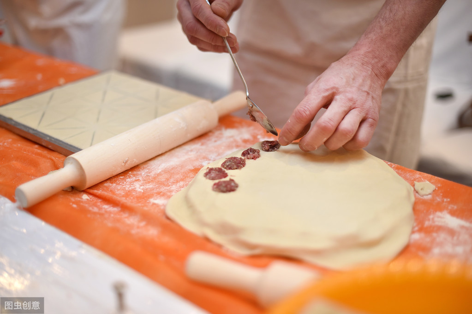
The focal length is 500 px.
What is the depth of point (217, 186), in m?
0.749
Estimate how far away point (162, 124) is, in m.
0.904
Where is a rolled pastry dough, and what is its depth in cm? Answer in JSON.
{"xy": [304, 207], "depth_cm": 70.8}
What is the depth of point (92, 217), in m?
0.735
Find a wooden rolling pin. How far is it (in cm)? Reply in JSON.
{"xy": [130, 148], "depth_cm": 84.0}
